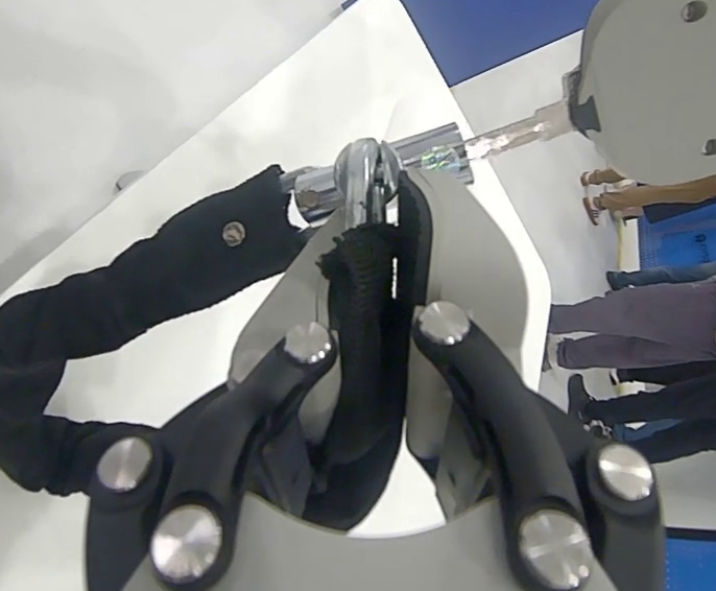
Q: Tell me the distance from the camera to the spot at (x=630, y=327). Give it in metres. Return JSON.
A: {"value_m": 2.08}
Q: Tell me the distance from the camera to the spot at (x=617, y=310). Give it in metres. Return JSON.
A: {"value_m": 2.11}
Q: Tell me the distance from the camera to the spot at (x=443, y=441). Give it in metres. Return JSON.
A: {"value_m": 0.09}
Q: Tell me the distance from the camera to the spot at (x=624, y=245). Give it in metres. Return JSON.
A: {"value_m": 3.98}
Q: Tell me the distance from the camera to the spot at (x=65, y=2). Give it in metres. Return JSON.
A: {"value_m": 0.93}
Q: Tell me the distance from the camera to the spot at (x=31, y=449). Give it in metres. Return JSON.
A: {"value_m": 0.21}
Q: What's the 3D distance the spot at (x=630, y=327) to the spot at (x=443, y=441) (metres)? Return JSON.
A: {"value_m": 2.30}
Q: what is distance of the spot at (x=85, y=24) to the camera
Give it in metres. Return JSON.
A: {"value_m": 0.96}
